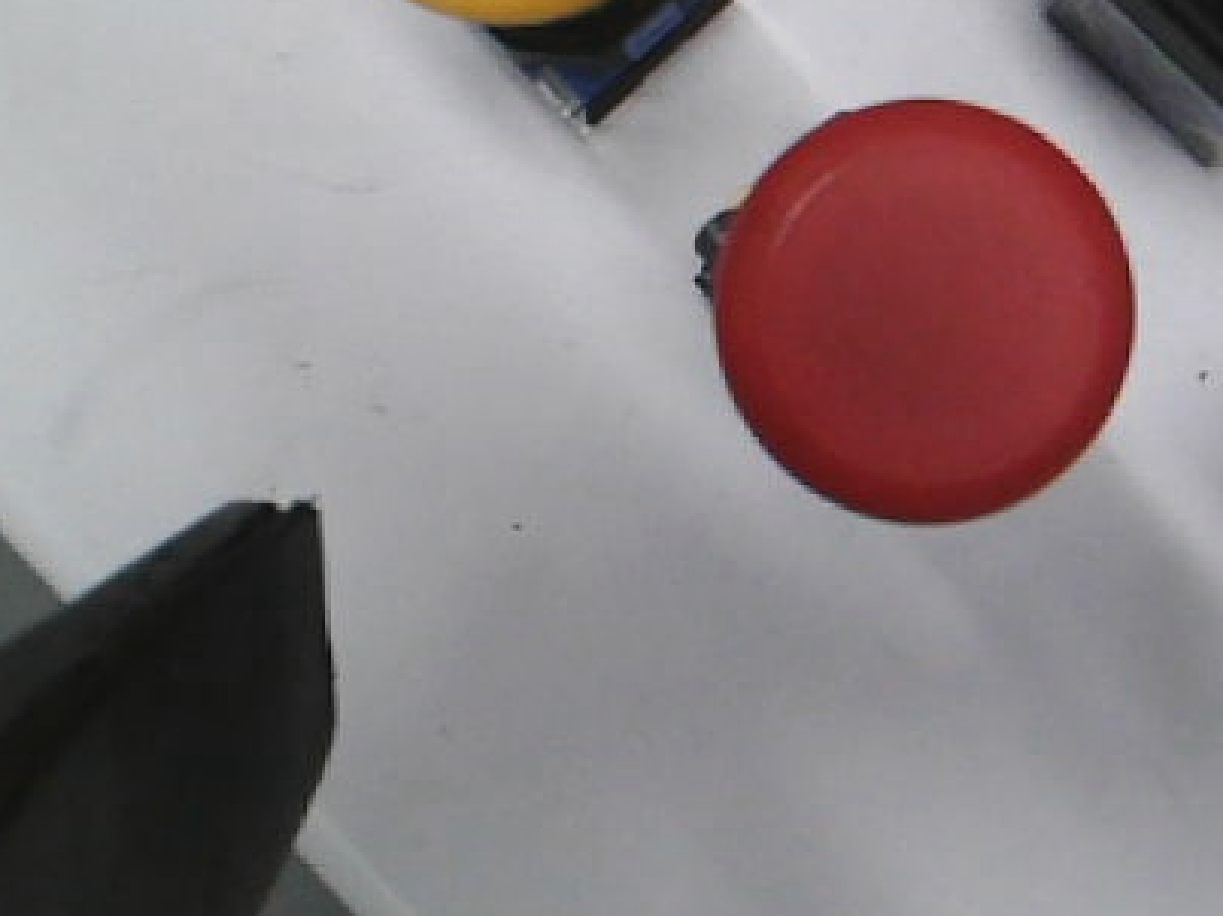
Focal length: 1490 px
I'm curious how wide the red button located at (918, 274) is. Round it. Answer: 4 cm
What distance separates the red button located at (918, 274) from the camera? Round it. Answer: 13 cm
